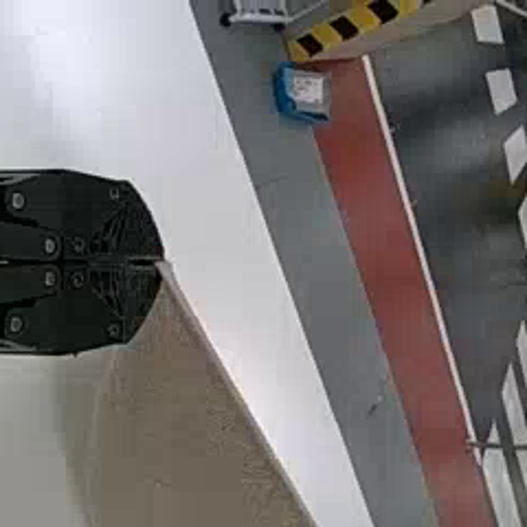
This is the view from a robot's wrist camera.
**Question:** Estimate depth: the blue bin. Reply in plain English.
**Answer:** The camera sees the blue bin at a depth of 206 centimetres.

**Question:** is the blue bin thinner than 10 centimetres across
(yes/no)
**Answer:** no

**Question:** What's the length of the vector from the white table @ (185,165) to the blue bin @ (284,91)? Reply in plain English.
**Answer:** A string stretched from the white table to the blue bin would measure 164 centimetres.

